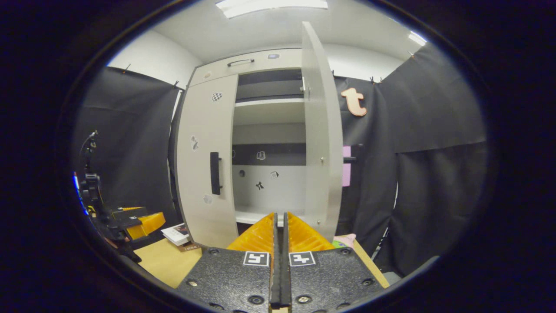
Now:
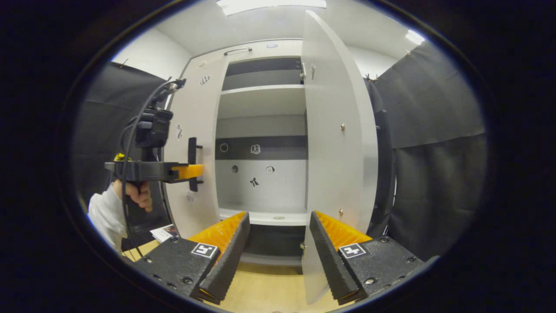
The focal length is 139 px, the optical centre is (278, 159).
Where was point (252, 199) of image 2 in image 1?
[258, 201]
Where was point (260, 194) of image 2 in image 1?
[265, 197]
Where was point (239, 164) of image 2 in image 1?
[245, 169]
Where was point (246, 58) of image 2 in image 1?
[249, 70]
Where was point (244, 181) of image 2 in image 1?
[251, 185]
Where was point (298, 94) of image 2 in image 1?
[299, 106]
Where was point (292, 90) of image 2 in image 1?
[292, 103]
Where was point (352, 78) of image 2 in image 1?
[330, 120]
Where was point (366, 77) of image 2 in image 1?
[370, 80]
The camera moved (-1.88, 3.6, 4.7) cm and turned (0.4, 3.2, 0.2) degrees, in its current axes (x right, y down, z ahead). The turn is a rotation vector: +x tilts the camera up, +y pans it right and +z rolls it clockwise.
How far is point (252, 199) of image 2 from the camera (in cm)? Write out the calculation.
Match in image 1: (258, 201)
Lens distortion: too large to triangulate
Depth by eye ≈ 62.8 cm
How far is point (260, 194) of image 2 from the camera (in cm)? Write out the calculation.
Match in image 1: (265, 197)
Lens distortion: too large to triangulate
Depth by eye ≈ 62.3 cm
